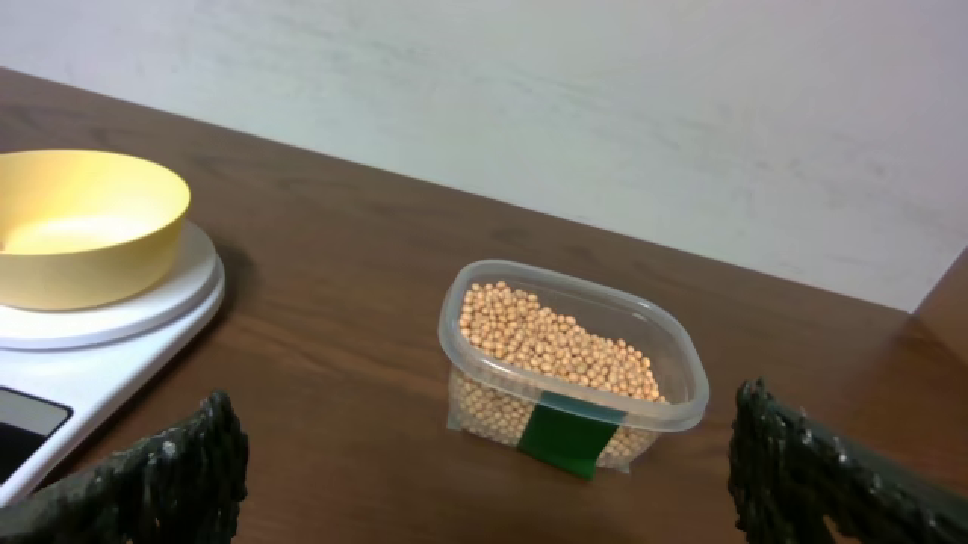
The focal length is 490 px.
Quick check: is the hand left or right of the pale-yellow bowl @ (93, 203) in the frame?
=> Right
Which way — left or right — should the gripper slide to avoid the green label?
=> Left
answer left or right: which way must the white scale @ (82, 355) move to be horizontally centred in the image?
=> Right
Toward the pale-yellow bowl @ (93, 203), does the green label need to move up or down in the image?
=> Up
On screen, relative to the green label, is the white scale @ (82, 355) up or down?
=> Up
